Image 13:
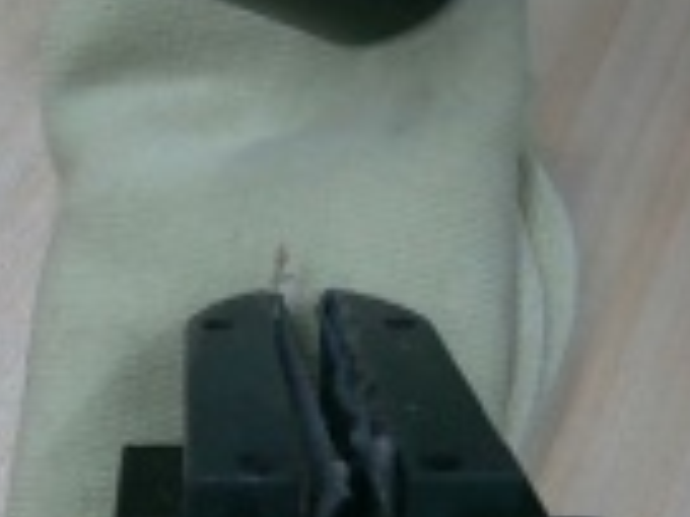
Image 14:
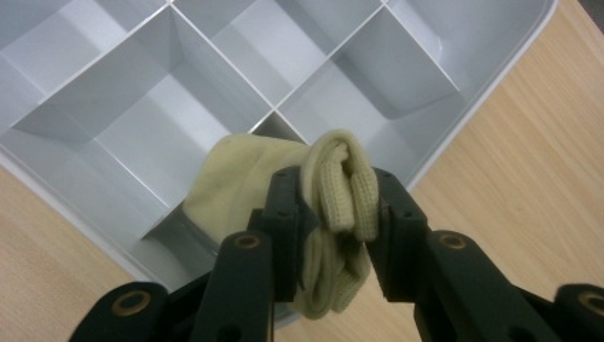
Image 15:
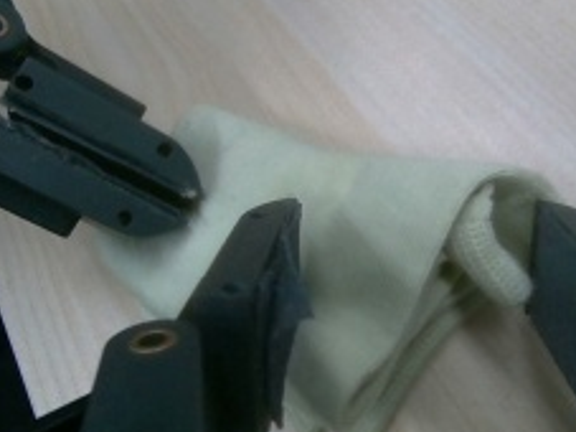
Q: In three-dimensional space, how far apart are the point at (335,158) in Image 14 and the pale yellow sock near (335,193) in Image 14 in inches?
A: About 0.4 inches
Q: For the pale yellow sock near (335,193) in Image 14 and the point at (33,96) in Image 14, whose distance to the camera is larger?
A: The point at (33,96) in Image 14
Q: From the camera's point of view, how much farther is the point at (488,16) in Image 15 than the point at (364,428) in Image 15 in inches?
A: About 1.0 inches
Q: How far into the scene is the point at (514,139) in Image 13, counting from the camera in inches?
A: About 4.9 inches
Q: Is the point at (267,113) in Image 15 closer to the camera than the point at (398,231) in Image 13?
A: No
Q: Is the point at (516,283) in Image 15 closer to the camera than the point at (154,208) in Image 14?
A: Yes
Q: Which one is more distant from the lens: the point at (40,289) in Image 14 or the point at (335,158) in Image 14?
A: The point at (40,289) in Image 14
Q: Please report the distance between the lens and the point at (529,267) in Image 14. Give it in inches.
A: About 9.2 inches
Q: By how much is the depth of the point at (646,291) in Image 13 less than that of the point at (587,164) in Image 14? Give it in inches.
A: 4.4 inches
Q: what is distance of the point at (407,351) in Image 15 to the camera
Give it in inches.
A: About 4.4 inches
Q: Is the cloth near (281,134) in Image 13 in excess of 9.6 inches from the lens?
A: No
